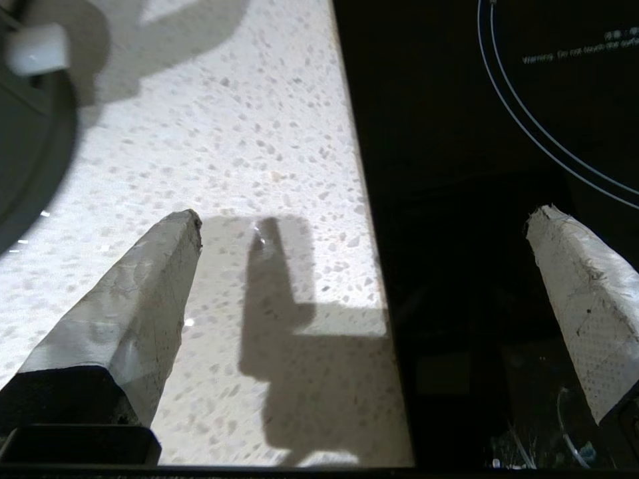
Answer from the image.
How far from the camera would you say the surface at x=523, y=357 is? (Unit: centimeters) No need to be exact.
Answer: I'd estimate 15cm.
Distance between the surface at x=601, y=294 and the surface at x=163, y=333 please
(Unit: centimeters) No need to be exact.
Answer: The distance is about 9cm.
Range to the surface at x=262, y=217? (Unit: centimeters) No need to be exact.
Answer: Roughly 18cm.
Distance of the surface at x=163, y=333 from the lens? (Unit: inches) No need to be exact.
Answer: Its depth is about 4in.
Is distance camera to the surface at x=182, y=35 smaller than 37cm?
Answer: yes
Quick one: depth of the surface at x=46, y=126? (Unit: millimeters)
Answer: That's 180mm.
